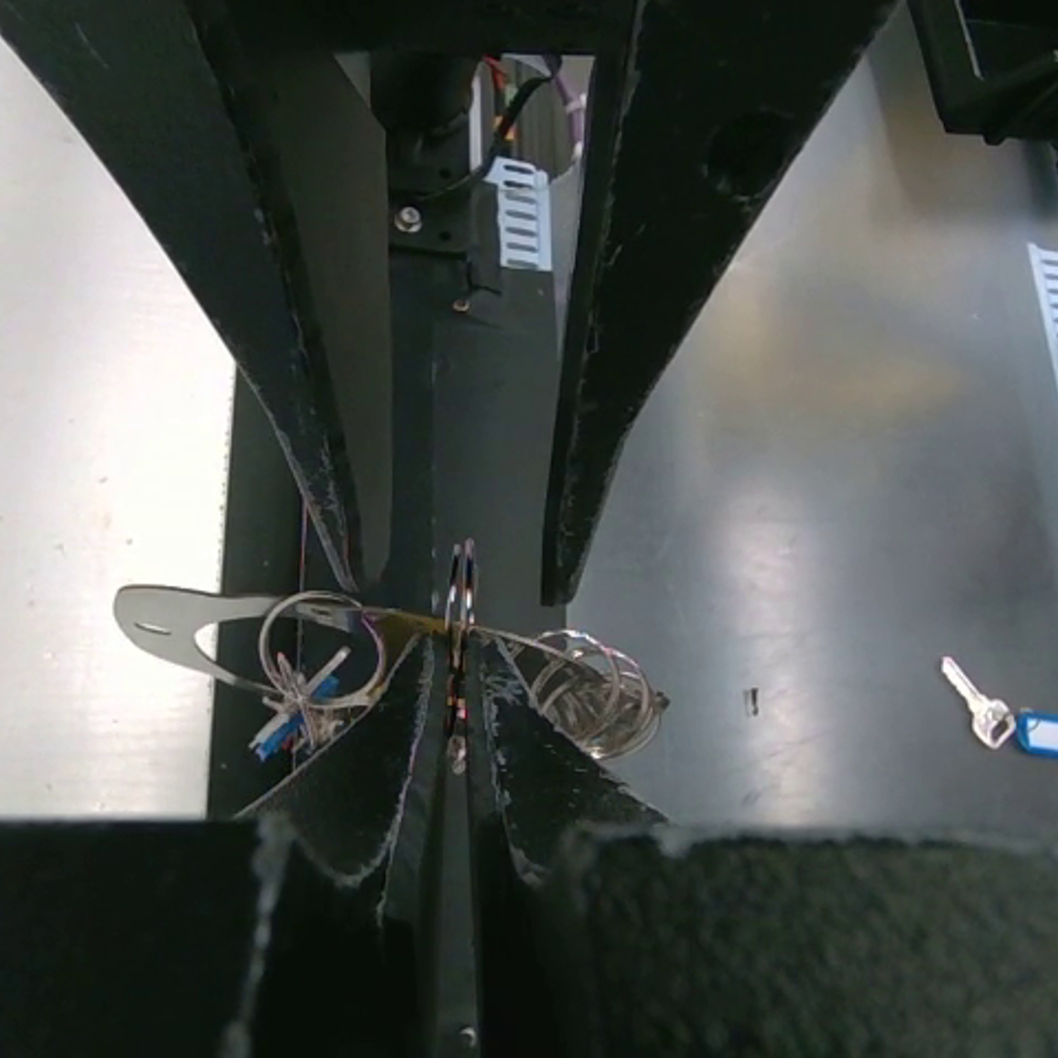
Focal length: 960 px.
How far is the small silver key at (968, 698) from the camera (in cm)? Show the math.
Physical span ≈ 5.0 cm
Edges: (944, 674), (1009, 739)
Span in pixels = √((1009 − 944)² + (739 − 674)²) = 92 px
Distance from the camera = focal length × physical span / span in pixels = 960 × 5.0 / 92 = 52.2 cm
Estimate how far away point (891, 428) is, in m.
0.558
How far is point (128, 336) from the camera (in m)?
0.459
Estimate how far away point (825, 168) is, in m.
0.604
